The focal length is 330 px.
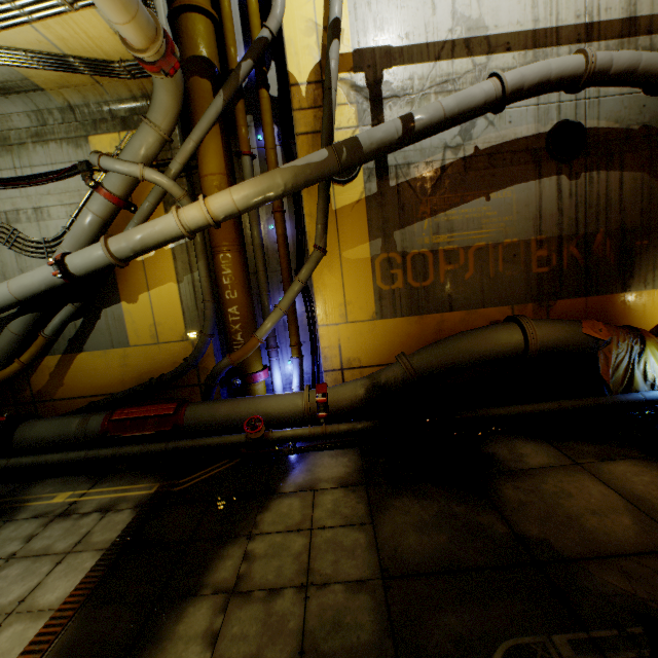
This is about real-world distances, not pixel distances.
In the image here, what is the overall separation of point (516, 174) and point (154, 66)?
696 cm

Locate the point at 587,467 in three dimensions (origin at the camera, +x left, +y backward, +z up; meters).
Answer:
(-3.59, -4.56, -1.92)

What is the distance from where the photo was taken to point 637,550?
323cm

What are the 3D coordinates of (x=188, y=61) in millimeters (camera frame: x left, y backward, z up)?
(2741, -6426, 5231)

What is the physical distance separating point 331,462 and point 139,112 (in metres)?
7.85

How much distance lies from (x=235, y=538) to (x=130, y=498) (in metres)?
2.20

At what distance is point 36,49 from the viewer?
535 cm

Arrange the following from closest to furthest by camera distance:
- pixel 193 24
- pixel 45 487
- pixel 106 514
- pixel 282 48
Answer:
1. pixel 106 514
2. pixel 45 487
3. pixel 193 24
4. pixel 282 48

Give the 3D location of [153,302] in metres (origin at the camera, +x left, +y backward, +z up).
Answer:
(3.91, -7.35, 0.59)

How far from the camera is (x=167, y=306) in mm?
7359

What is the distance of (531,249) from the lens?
282 inches

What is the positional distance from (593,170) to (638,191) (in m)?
1.10

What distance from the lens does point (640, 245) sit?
714 centimetres

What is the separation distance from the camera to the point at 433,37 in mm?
6574

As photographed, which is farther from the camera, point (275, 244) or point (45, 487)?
point (275, 244)

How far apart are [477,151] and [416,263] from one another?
2584mm

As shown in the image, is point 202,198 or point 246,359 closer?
point 202,198

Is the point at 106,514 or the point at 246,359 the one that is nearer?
the point at 106,514

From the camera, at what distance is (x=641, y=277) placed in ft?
23.7

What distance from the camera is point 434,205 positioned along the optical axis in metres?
7.03

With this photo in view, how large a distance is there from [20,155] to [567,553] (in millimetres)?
11243

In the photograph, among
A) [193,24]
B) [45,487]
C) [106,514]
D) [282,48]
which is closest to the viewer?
[106,514]

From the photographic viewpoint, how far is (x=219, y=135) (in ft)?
21.9
